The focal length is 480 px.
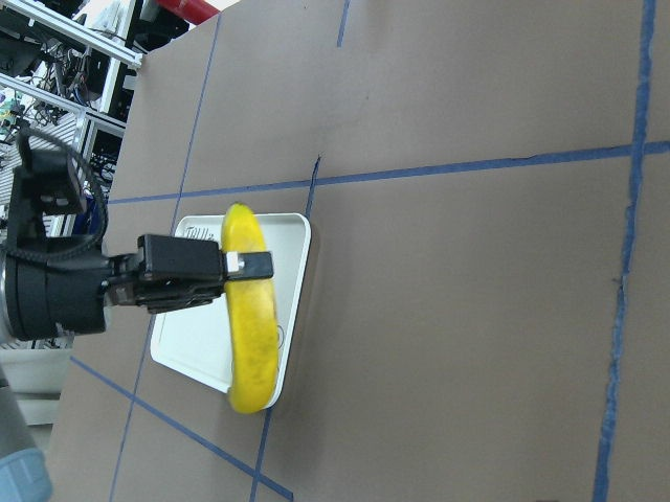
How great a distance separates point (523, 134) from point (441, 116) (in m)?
0.106

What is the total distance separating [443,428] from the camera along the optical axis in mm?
462

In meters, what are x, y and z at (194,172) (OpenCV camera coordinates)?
(-0.278, -0.151, 0.946)

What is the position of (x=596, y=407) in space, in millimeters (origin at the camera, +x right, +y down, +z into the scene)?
(202, 123, 376)

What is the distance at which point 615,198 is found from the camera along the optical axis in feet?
1.310

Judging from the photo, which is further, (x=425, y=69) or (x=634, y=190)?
(x=425, y=69)

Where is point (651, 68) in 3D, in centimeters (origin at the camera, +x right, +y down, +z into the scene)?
(26.2, -15.0, 40.0)

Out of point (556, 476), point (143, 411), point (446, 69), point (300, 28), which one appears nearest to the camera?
point (556, 476)

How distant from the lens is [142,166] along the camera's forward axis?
3.716 feet

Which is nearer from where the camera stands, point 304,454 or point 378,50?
point 304,454

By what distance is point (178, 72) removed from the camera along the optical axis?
1.109 metres

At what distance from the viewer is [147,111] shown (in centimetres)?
119.4

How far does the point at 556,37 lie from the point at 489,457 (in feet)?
1.308

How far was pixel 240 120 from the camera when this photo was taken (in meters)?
0.861

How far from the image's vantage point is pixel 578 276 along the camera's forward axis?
0.406 m

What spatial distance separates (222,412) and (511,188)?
0.512m

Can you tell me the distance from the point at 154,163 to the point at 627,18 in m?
0.945

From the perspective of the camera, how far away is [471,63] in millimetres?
531

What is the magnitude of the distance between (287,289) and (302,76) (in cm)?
33.8

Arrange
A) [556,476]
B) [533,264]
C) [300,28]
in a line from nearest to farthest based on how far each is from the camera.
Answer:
[556,476], [533,264], [300,28]

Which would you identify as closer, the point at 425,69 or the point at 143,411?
the point at 425,69

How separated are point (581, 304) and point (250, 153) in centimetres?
57.9

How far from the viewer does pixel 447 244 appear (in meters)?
0.503
